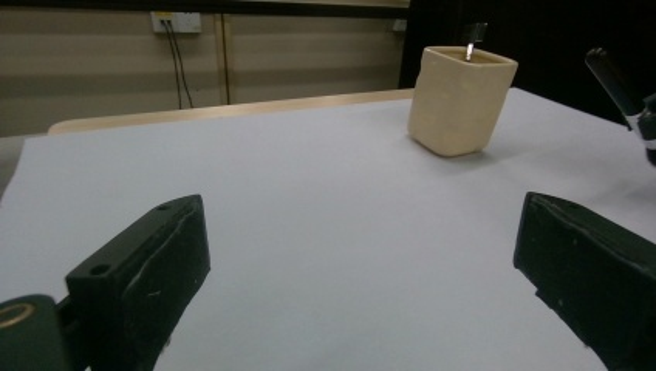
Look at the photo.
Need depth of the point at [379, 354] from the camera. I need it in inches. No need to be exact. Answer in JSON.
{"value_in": 7}
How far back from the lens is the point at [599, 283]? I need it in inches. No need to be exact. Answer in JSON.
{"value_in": 3}
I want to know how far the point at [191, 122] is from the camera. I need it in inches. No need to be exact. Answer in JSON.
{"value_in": 16}
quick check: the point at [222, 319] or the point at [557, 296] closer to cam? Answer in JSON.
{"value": "point at [557, 296]"}
